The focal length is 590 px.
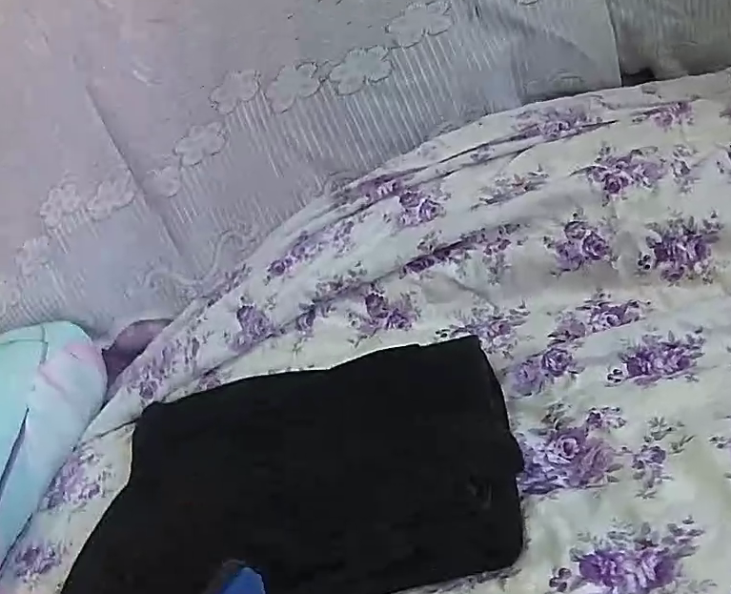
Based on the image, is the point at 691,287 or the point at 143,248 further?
the point at 143,248

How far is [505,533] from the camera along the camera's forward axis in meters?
0.24

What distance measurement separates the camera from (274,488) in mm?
300

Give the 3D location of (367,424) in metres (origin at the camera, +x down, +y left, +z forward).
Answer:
(0.069, 0.000, 0.315)

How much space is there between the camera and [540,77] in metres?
0.48

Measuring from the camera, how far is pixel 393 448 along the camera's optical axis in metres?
0.29

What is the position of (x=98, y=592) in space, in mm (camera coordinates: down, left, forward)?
(158, 166, 285)

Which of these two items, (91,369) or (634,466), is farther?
(91,369)

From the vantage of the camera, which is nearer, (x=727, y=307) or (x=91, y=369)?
(x=727, y=307)

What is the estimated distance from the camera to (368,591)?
237 millimetres

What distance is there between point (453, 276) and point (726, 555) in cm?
28.0

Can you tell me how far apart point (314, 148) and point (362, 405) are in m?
0.27

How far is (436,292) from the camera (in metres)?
0.43

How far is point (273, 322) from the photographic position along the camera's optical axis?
0.46m

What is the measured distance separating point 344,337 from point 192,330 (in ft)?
0.48

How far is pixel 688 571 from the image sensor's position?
0.603 ft

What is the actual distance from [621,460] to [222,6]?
1.631 feet
